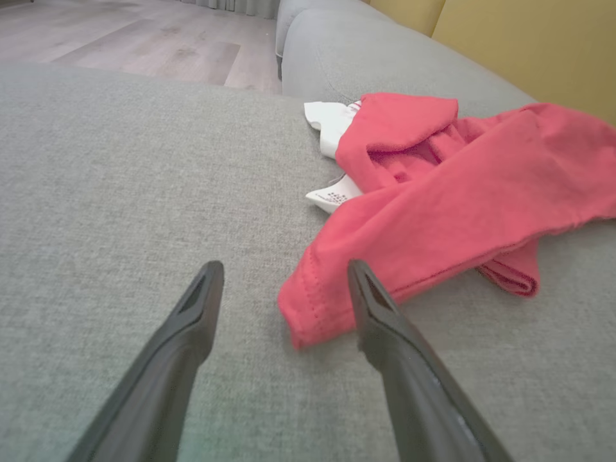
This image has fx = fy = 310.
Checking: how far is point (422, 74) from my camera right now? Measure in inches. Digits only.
24.3
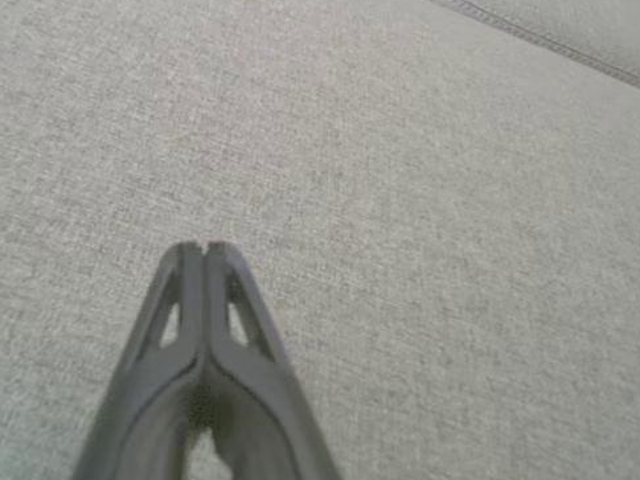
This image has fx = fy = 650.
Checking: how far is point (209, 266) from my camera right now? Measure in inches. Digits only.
3.7
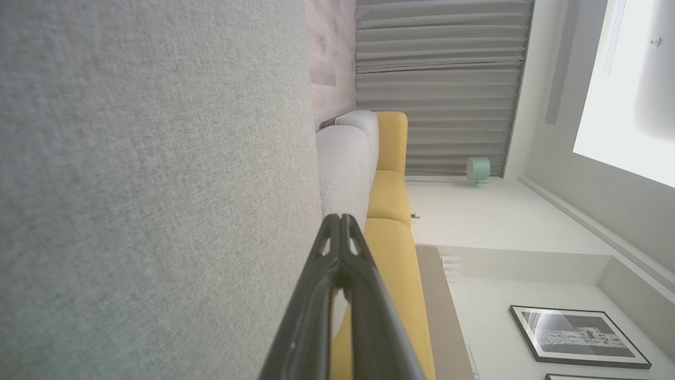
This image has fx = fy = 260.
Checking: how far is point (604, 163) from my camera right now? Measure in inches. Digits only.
84.7
